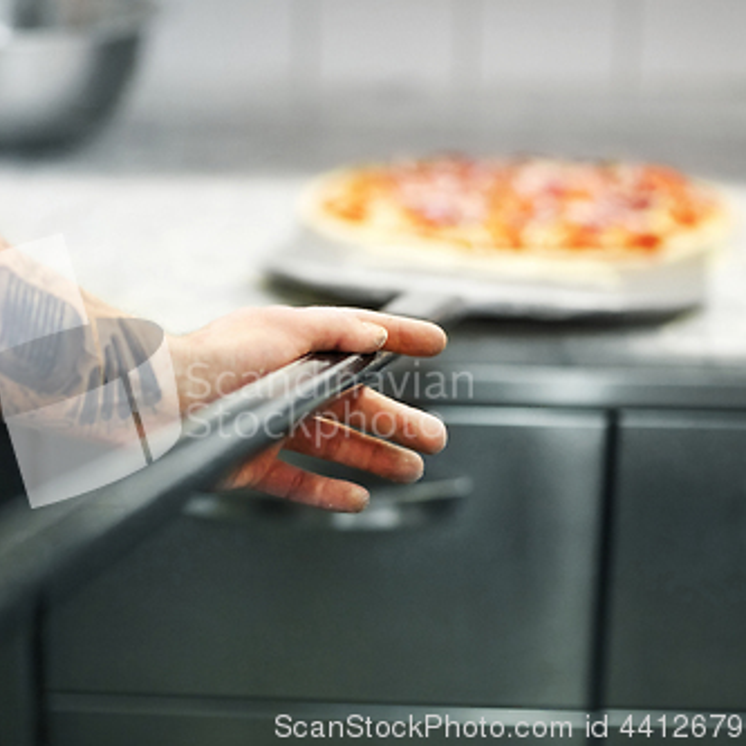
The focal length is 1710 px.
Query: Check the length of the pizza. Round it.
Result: 1 foot
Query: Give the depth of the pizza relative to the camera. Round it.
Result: 4 feet
